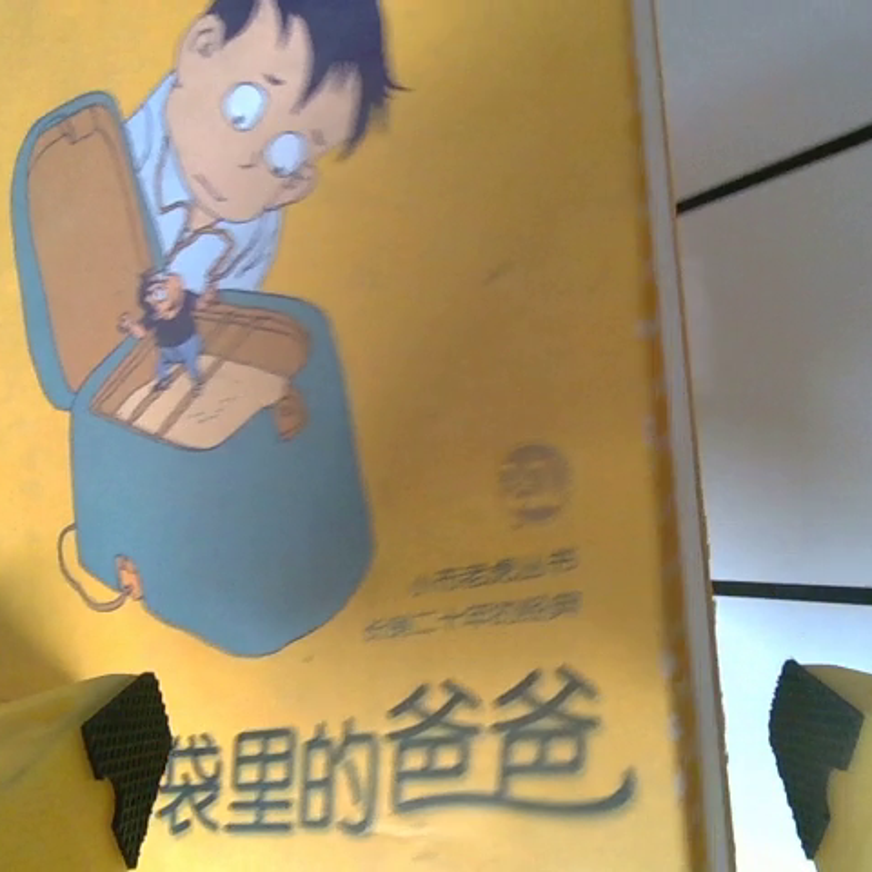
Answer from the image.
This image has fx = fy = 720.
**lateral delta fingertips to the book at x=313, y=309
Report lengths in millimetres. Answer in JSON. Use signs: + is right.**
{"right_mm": -21}

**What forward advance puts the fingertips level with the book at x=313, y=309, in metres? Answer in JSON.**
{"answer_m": 0.03}

